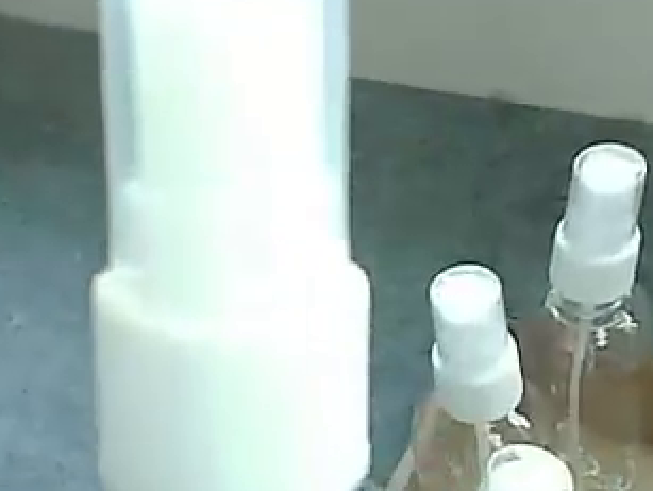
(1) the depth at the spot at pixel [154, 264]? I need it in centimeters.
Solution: 7.8
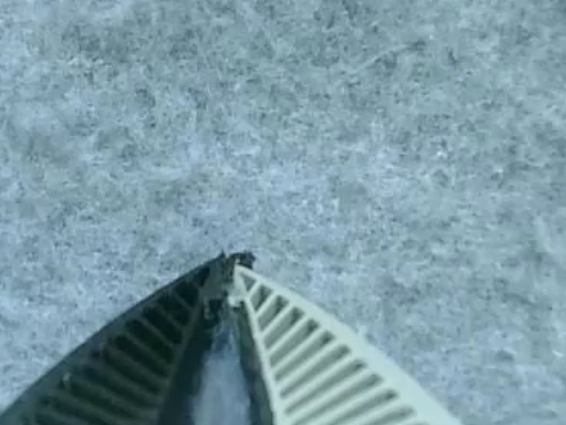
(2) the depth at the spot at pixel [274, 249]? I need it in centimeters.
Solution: 13.3
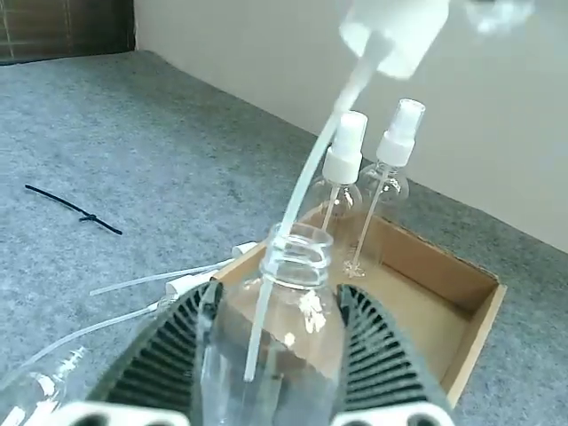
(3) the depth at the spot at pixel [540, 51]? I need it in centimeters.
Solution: 36.4
